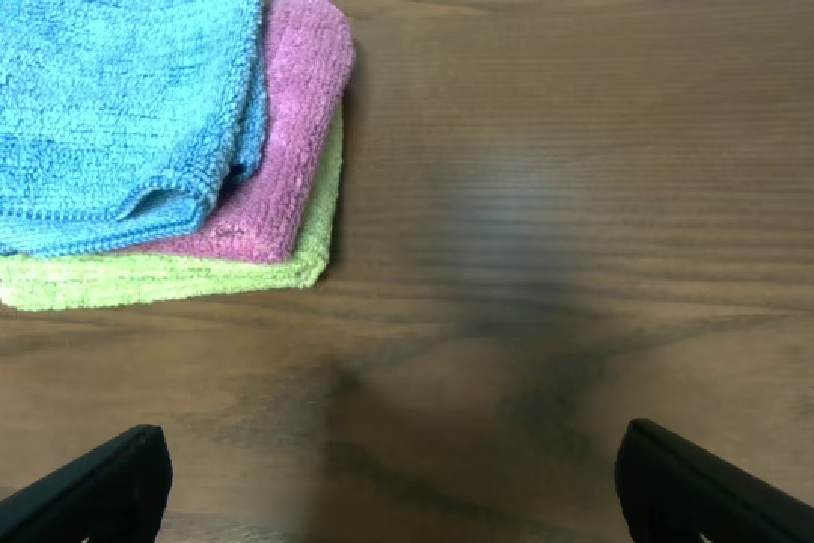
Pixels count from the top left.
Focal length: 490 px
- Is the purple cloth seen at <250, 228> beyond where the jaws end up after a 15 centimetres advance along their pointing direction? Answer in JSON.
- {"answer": false}
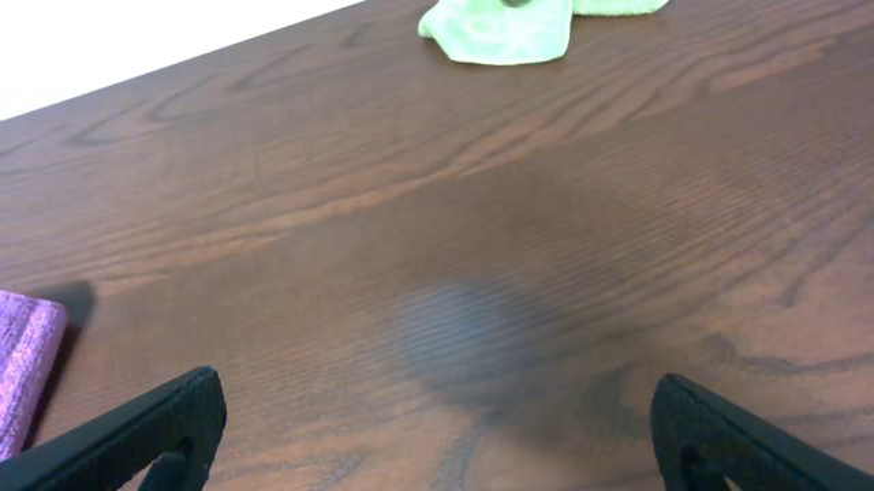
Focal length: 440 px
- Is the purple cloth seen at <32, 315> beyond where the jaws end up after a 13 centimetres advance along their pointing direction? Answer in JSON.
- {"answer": true}
